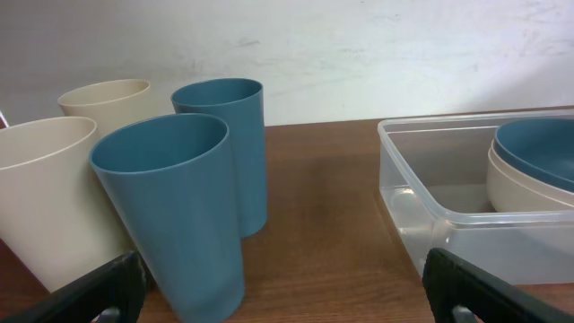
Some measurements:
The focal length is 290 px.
Q1. If the gripper stays where it is, which is closer to its fingertips, the cup at (216, 94) or the container at (517, 243)?
A1. the container

Q2. Straight-line check: does the blue bowl at (533, 140) lie within 20 cm of the fingertips?
A2. no

